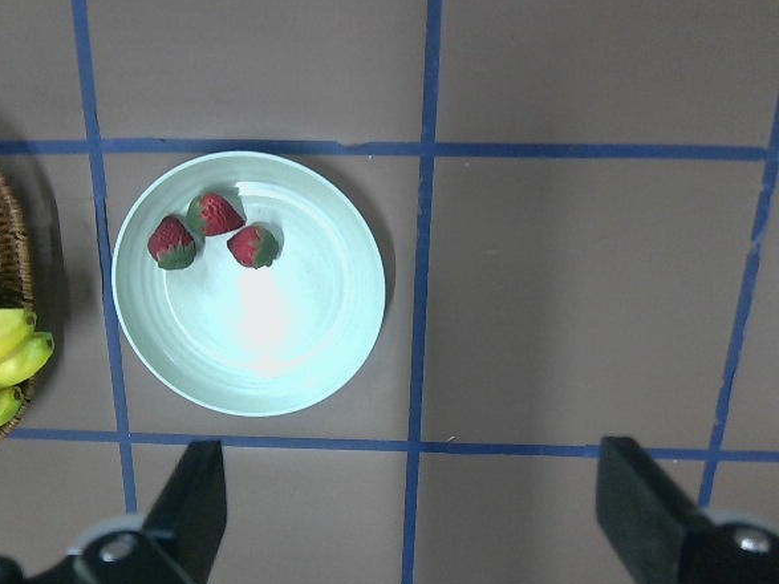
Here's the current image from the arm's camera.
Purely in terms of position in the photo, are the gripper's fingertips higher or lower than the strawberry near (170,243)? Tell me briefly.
In the photo, the gripper's fingertips appear lower than the strawberry near (170,243).
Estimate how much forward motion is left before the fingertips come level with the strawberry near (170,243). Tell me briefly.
About 27.6 cm along the axis.
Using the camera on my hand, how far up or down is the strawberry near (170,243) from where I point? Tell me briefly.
Roughly 2.1 cm up.
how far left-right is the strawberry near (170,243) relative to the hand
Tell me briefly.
Estimate: 15.2 cm to the left.
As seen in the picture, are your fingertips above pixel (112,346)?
No.
